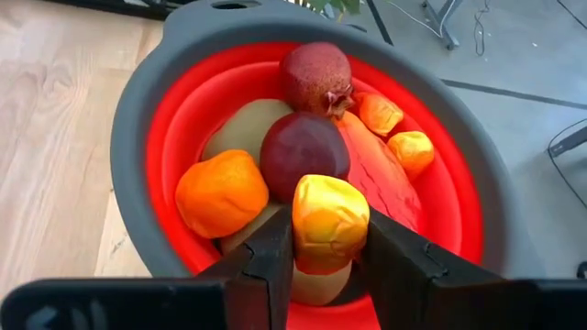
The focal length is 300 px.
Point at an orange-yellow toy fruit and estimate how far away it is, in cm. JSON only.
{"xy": [331, 206], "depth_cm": 8.9}
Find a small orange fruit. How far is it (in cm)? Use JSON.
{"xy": [410, 146], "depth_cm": 19.5}
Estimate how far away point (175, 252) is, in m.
0.099
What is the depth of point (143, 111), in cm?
12.3
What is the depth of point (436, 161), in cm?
19.7
